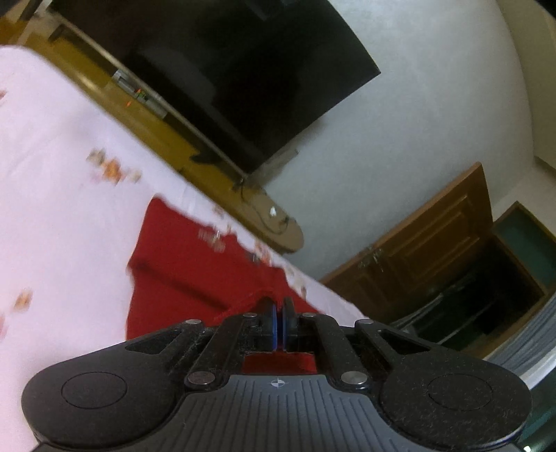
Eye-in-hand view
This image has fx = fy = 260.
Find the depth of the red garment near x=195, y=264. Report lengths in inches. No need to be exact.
14 inches
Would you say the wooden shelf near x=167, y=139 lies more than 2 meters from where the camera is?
no
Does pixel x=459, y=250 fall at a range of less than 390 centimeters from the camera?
yes
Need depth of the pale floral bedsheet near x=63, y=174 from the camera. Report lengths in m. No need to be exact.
0.22 meters
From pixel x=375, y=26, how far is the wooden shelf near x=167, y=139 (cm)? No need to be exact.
107 centimeters
